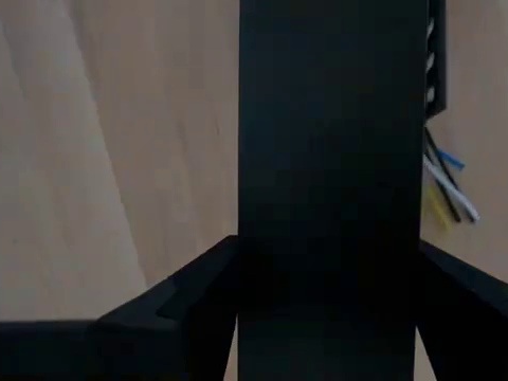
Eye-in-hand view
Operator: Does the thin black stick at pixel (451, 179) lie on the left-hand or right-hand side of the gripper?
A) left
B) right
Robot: B
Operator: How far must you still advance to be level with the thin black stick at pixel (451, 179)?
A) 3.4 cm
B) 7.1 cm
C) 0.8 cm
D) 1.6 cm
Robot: B
